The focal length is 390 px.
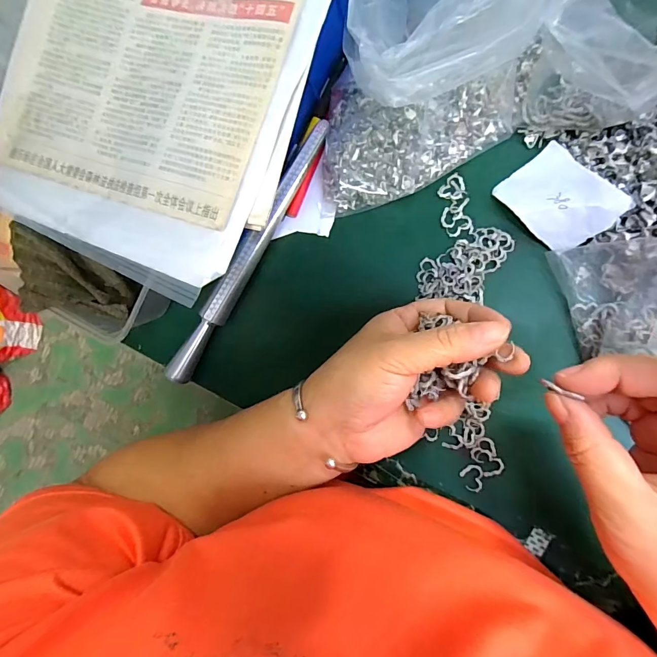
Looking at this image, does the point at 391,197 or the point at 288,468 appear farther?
the point at 391,197

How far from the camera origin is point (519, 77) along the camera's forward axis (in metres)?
0.281

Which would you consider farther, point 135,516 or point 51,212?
point 51,212

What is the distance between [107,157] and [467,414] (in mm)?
300

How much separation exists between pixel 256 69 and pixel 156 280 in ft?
0.461

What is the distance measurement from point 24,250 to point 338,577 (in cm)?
31.0

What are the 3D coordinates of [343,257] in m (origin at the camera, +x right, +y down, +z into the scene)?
(0.013, -0.059, 0.320)

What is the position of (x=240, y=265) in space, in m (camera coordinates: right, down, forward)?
(-0.071, -0.050, 0.312)

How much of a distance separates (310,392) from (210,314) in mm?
140

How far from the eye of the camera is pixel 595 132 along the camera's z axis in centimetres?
27.0

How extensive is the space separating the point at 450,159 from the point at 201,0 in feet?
0.637

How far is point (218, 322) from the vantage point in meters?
0.322

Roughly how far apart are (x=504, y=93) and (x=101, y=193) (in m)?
0.289

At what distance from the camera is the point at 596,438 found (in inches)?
6.67

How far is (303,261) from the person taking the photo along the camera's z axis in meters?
0.324

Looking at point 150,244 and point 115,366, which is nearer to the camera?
point 150,244

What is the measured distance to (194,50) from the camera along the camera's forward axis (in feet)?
0.810

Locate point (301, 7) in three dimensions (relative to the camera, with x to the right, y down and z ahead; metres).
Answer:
(-0.016, -0.188, 0.227)

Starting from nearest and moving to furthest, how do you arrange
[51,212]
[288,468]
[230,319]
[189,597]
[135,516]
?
[189,597] < [135,516] < [288,468] < [51,212] < [230,319]

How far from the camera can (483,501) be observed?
281 millimetres

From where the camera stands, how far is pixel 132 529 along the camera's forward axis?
190 millimetres

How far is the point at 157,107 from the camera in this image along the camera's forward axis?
248 mm

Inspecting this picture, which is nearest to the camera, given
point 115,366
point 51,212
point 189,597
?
point 189,597
